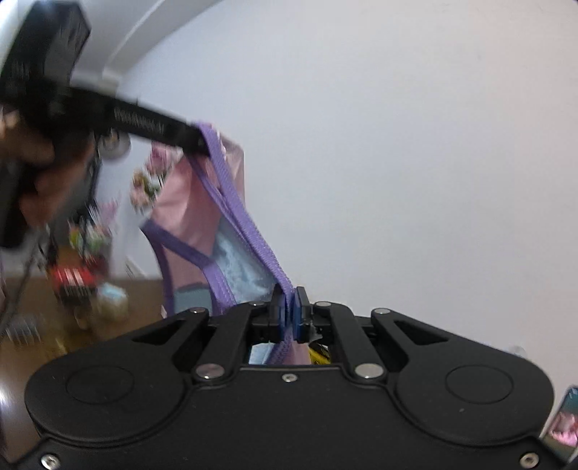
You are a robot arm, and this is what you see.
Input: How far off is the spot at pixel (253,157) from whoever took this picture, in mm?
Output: ~974 mm
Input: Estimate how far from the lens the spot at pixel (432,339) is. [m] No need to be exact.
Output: ~0.07 m
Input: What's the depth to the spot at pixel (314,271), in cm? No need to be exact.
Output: ~77 cm
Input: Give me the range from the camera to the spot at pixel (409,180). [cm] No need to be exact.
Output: ~63 cm
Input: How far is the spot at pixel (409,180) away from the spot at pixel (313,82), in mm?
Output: ~496 mm
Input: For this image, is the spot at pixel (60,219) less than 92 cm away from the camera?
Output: no
